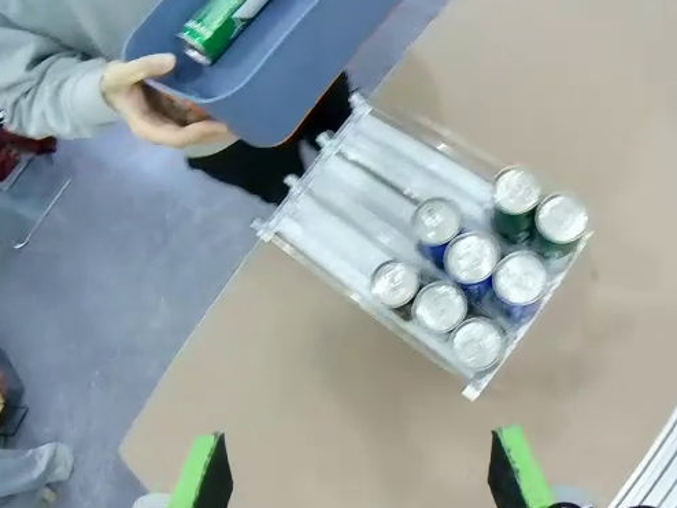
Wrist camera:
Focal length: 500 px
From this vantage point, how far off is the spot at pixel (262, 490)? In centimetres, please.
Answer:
61.2 centimeters
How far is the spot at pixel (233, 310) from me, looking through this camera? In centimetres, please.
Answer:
69.7 centimeters
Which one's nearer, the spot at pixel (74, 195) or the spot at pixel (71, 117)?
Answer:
the spot at pixel (71, 117)
